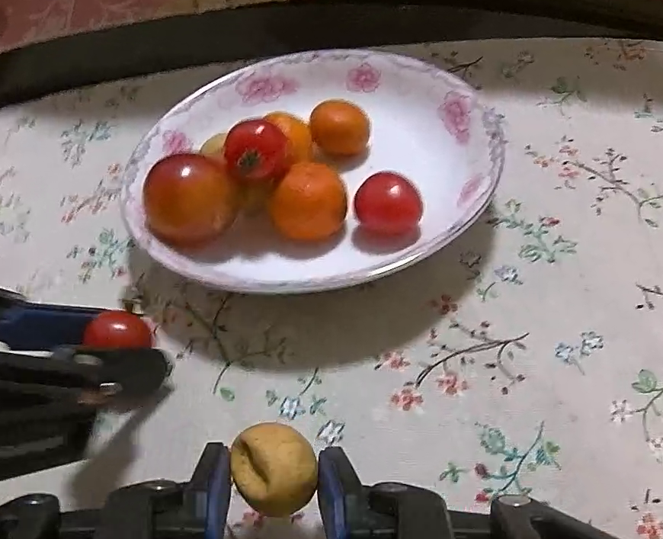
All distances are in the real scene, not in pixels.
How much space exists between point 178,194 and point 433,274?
11.4 centimetres

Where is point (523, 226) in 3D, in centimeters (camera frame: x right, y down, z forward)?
(9.1, -2.1, 25.7)

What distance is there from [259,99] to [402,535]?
0.932ft

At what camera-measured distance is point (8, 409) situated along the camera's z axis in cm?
12.4

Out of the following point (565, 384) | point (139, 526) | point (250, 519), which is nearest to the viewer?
point (139, 526)

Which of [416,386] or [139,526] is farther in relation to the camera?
[416,386]

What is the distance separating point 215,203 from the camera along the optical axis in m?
0.23

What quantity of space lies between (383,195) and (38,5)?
1.061 feet

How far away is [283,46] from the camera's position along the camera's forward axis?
35.8 centimetres

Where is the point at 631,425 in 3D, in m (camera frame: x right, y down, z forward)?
(0.114, 0.055, 0.186)

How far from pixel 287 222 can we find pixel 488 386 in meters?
0.11

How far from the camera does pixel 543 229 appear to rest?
0.26m

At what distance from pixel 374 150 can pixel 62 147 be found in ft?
0.72

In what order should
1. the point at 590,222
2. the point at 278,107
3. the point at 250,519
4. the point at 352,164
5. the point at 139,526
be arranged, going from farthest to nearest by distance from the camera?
the point at 278,107 → the point at 352,164 → the point at 590,222 → the point at 250,519 → the point at 139,526

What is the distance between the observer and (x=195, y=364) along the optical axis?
22.7 centimetres

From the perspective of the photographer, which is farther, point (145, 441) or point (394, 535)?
point (145, 441)

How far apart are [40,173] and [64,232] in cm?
7.7

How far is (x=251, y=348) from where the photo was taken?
9.04 inches

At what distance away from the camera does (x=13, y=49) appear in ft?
1.25

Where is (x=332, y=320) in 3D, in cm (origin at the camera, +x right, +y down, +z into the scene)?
(0.1, 2.1, 23.5)

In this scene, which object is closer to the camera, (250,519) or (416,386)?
(250,519)

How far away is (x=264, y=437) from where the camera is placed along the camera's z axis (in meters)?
0.14

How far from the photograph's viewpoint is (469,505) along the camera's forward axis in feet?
0.58
